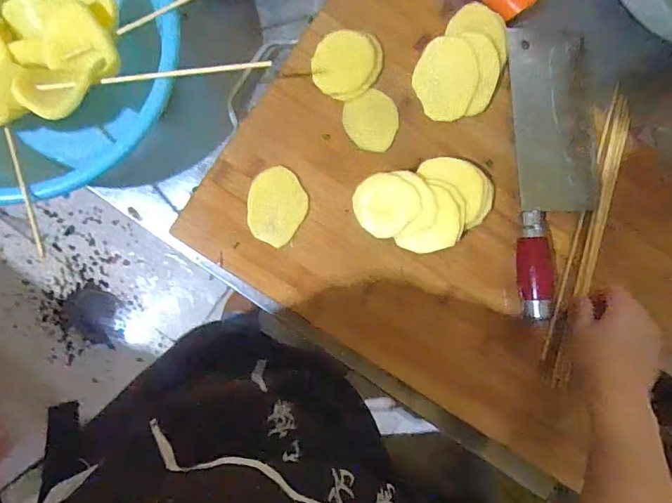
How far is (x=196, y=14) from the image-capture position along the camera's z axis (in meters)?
0.507

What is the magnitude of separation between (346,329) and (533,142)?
282 millimetres

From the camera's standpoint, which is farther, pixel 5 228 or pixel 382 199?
pixel 5 228

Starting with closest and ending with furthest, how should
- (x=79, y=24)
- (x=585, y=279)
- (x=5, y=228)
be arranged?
(x=79, y=24)
(x=585, y=279)
(x=5, y=228)

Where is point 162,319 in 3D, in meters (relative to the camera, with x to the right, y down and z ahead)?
(-0.502, 0.196, 1.336)

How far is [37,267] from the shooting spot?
1299 mm

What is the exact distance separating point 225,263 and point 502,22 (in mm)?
378

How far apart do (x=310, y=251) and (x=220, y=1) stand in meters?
0.297

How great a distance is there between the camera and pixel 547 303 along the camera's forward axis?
17.96 inches

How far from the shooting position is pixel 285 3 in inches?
20.45

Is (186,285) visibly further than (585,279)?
Yes

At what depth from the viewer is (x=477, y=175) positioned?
1.492ft

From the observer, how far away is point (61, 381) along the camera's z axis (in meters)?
1.281

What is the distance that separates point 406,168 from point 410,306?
0.460 feet

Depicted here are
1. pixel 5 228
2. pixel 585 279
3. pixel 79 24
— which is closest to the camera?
pixel 79 24

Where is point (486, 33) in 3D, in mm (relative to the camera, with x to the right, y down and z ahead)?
(152, -220, 467)

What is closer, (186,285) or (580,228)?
(580,228)

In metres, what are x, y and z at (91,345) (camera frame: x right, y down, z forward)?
(-0.691, 0.265, 1.308)

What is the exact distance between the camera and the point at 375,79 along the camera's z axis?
18.41 inches

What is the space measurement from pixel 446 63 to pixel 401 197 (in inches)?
5.65

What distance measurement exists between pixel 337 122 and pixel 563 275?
0.284 metres

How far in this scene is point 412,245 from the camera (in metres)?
0.451

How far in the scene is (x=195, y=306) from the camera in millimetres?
1346
